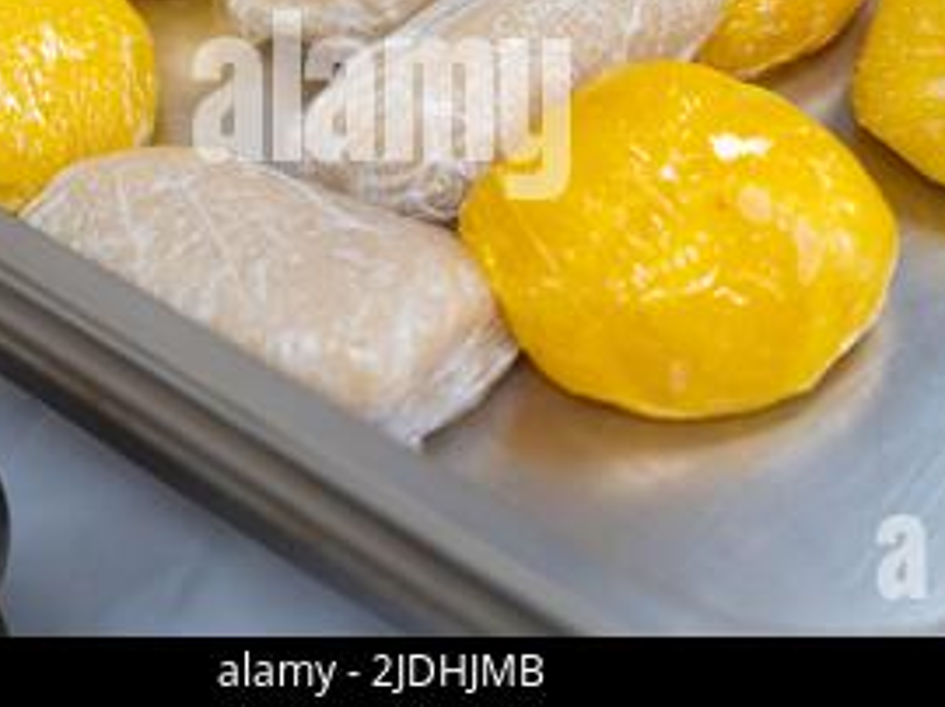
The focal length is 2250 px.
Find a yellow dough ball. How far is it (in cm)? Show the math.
Pixel: (684, 246)
Edges: (460, 229), (894, 257)
Apparent size = √((894 − 460)² + (257 − 229)²) = 435 px
Physical size ≈ 10.0 cm
Depth = focal length × physical size ÷ apparent size = 2250 × 10.0 ÷ 435 = 51.7 cm
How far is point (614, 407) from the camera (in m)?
0.53
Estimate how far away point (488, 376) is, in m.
0.54
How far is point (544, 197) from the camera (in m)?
0.52
